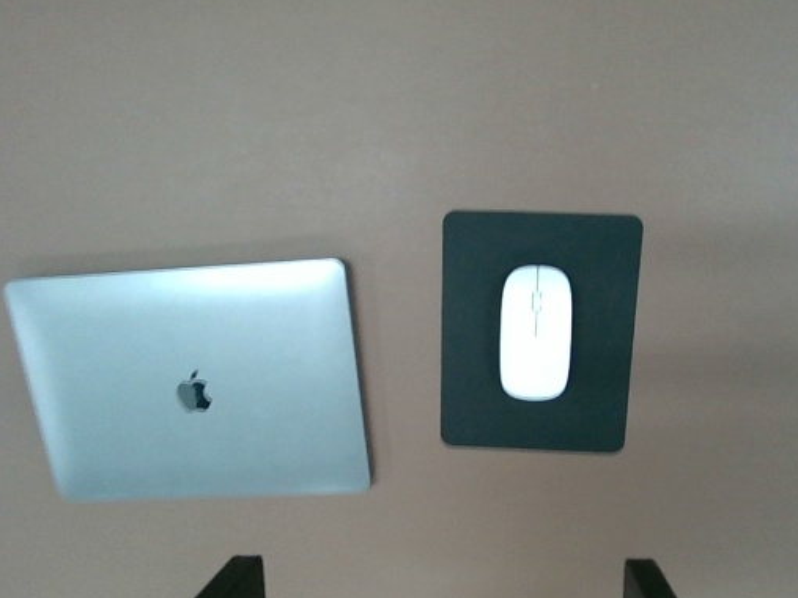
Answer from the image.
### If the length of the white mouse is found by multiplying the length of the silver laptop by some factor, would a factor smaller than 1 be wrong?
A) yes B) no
B)

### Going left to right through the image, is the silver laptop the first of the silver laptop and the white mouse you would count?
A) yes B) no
A)

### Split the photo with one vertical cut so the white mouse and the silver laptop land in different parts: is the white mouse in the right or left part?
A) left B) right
B)

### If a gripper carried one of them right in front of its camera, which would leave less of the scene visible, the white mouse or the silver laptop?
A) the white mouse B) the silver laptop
B)

